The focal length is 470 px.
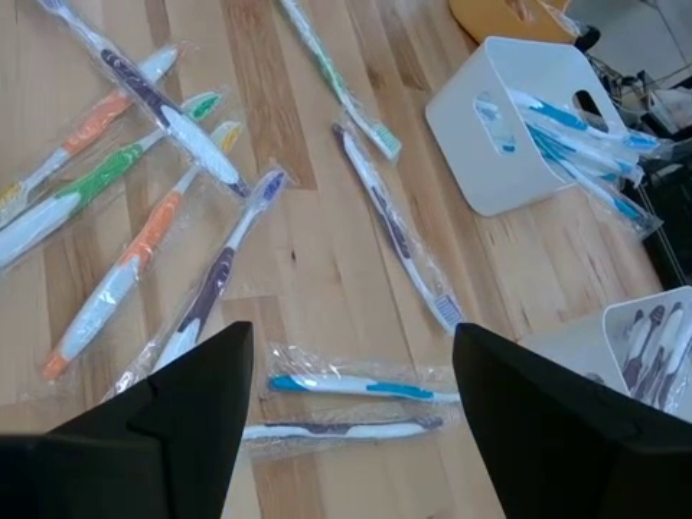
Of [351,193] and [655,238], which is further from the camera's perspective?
[655,238]

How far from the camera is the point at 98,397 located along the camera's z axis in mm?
210

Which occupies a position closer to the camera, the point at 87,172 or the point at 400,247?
the point at 87,172

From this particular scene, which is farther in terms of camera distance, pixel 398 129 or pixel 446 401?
pixel 398 129

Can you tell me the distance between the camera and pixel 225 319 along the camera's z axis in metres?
0.26

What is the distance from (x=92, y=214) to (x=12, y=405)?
0.329ft

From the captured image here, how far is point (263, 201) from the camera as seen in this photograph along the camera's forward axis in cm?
30.3

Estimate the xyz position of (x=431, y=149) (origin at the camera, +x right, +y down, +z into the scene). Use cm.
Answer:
(7.7, -10.1, 43.6)

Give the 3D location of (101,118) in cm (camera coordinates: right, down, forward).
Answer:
(-13.9, -8.0, 25.7)

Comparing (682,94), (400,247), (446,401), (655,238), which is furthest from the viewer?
(682,94)

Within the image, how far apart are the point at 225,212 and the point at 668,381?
36.7 cm

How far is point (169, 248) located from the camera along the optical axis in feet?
0.84

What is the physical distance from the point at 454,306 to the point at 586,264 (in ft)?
0.76

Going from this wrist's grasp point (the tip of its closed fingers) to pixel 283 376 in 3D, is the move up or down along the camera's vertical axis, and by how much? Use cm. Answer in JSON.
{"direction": "down", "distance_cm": 4.8}

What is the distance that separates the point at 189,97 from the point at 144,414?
282mm

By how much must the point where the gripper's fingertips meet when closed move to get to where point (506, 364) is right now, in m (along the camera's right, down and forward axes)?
(0.026, -0.001, -0.025)

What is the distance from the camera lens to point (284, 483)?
9.73 inches

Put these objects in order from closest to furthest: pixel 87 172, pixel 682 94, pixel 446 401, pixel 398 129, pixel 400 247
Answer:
pixel 87 172 < pixel 446 401 < pixel 400 247 < pixel 398 129 < pixel 682 94

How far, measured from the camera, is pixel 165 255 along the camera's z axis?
0.25m

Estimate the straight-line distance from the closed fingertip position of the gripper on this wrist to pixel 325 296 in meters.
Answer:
0.20

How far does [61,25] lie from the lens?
26.7 cm

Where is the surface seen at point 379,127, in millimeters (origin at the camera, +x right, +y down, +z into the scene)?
(27, -107, 385)

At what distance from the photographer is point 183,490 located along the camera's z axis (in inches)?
2.52

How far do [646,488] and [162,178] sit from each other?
268mm

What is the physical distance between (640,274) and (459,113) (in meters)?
0.34

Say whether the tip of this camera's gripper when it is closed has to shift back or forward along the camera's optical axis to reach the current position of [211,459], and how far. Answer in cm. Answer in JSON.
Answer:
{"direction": "back", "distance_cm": 3.4}

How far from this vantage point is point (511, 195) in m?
0.41
